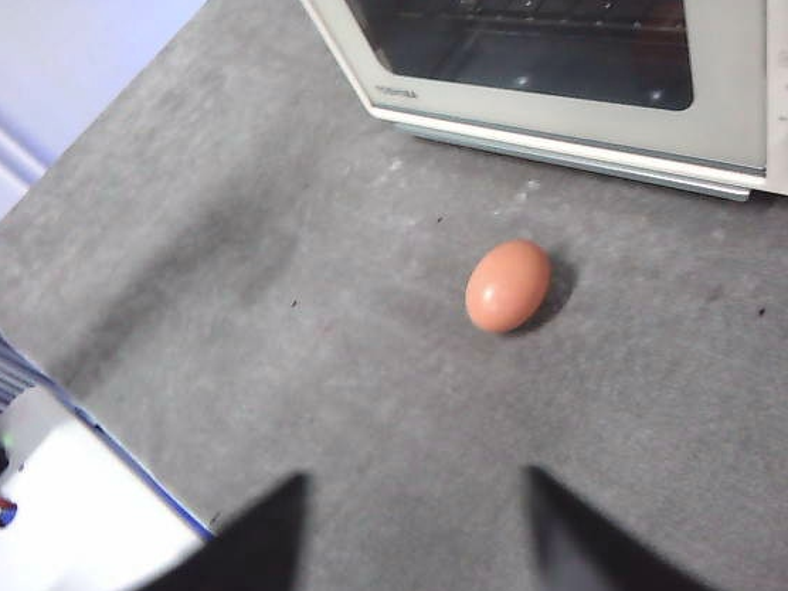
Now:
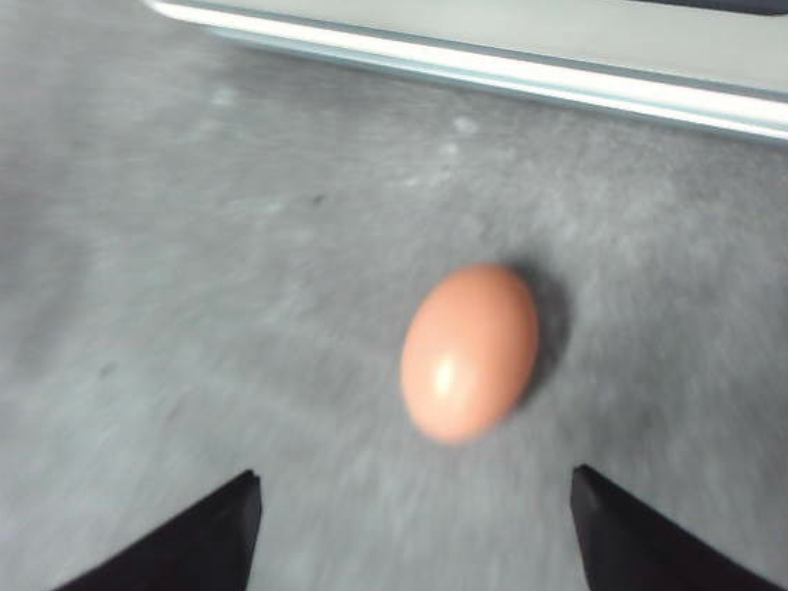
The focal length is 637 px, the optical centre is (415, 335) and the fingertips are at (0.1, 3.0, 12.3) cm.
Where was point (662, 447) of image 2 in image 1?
[612, 351]
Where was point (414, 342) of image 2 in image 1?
[474, 279]
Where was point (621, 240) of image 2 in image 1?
[611, 245]
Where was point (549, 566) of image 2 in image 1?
[533, 410]
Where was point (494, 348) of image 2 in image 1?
[518, 276]
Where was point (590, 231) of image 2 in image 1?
[594, 240]
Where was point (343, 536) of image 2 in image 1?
[414, 393]
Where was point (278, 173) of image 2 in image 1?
[418, 205]
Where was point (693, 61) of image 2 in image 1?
[639, 138]
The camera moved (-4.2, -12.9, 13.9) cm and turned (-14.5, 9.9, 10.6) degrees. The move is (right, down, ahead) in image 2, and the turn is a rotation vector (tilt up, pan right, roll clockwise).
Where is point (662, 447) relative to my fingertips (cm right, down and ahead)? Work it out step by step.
Match in image 1: (612, 351)
Lens distortion: small
Without the rotation = (612, 351) rotated by (14.5, -9.9, -10.6) degrees = (485, 163)
Parallax in y = 163 - 447 = -284 px
Pixels from centre = 163 - 335 = -172 px
Depth = (focal length * move down - pixels from centre * move ahead) / parallax = (637 * (-12.9) - (-172) * 13.9) / (-284) = (-8217.3 - (-2390.8)) / (-284) = -5826.5 / (-284) = 20.5 cm
Right of the camera = (x - centre x) * depth / focal length = (662 - 415) * 20.5 / 637 = 7.9 cm
Down from the camera = (y - centre y) * depth / focal length = (447 - 335) * 20.5 / 637 = 3.6 cm
Offset = (right, down, depth) - fingertips = (7.9, 3.6, 20.5) - (0.1, 3.0, 12.3) = (7.8, 0.6, 8.2) cm
If I closed now, would that point be between the fingertips? no
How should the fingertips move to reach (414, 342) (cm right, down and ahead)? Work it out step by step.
Match in image 1: (474, 279)
Lens distortion: small
Without the rotation = (474, 279) rotated by (14.5, -9.9, -10.6) degrees = (336, 109)
Parallax in y = 109 - 342 = -233 px
Pixels from centre = 109 - 335 = -226 px
Depth = (focal length * move down - pixels from centre * move ahead) / parallax = (637 * (-12.9) - (-226) * 13.9) / (-233) = (-8217.3 - (-3141.4)) / (-233) = -5075.9 / (-233) = 21.8 cm
Right of the camera = (x - centre x) * depth / focal length = (414 - 415) * 21.8 / 637 = 0.0 cm
Down from the camera = (y - centre y) * depth / focal length = (342 - 335) * 21.8 / 637 = 0.2 cm
Offset = (right, down, depth) - fingertips = (0.0, 0.2, 21.8) - (0.1, 3.0, 12.3) = (-0.1, -2.8, 9.5) cm
If I closed now, would that point be between the fingertips? no
